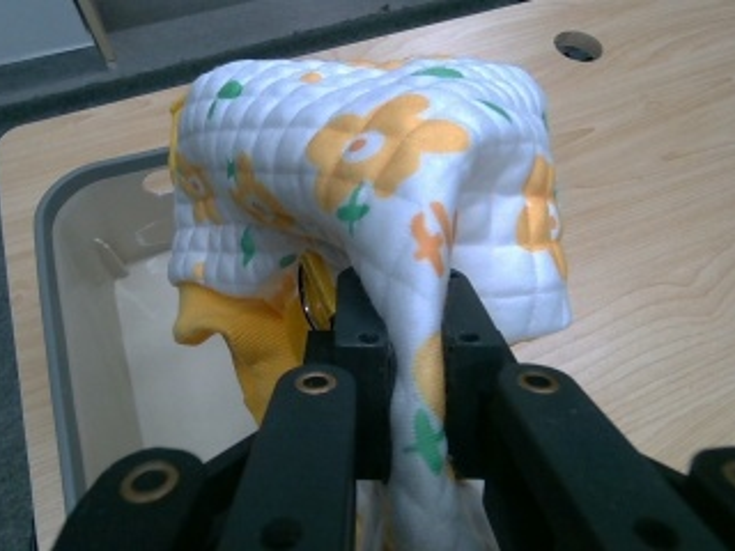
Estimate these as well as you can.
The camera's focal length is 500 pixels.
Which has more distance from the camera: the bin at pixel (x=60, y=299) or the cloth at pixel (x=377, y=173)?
bin
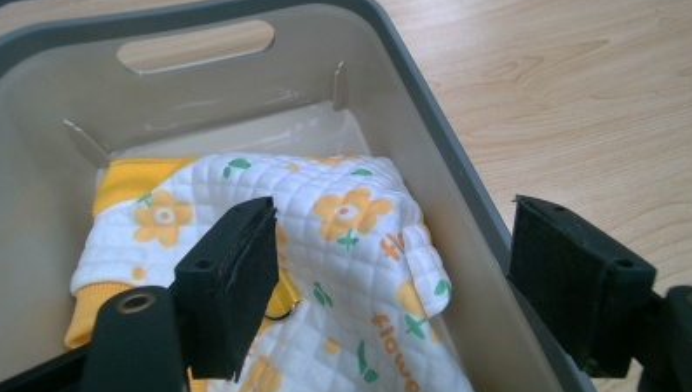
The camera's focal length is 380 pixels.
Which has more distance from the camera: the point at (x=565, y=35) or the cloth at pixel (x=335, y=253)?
point at (x=565, y=35)
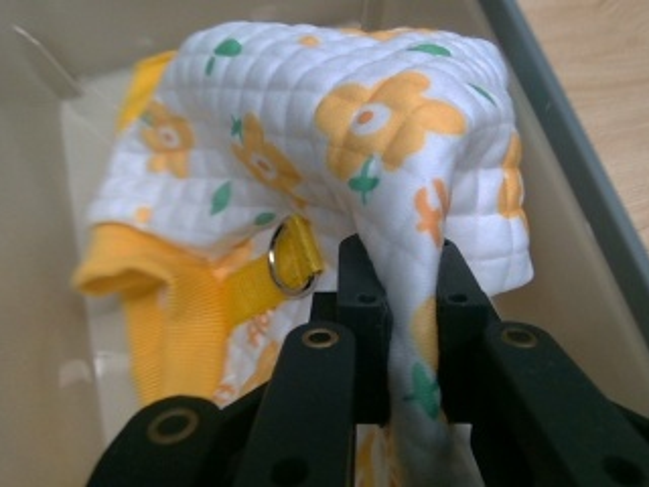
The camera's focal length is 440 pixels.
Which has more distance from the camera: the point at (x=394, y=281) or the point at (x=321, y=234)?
point at (x=321, y=234)
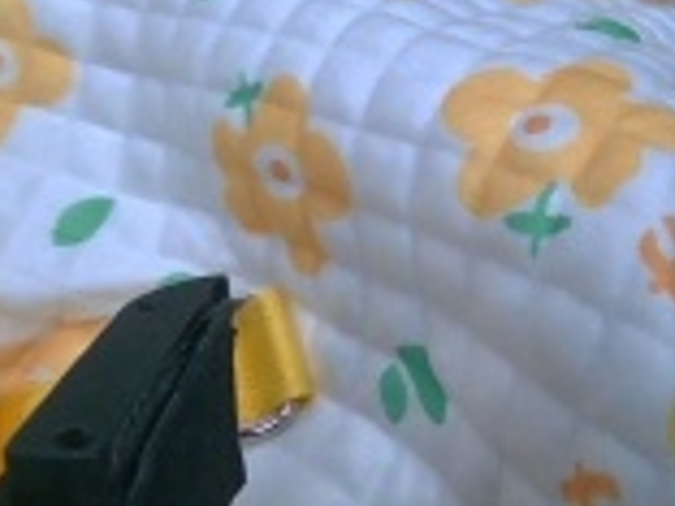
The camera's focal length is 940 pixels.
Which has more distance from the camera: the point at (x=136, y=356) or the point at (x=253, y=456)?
point at (x=253, y=456)
